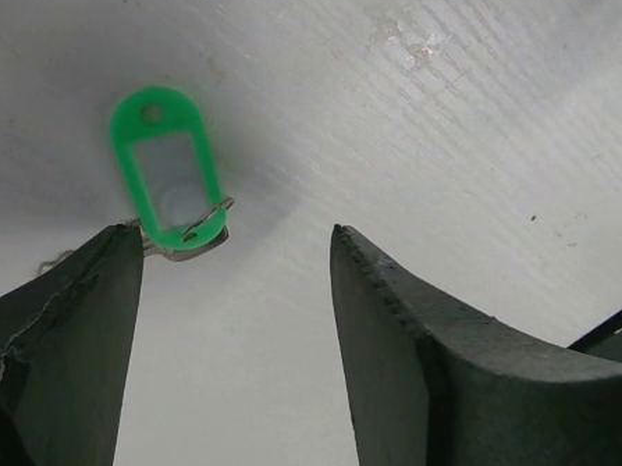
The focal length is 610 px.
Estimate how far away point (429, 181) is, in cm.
17.9
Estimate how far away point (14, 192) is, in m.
0.15
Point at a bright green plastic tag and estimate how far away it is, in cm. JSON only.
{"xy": [156, 113], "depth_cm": 14.0}
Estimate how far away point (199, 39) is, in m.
0.13
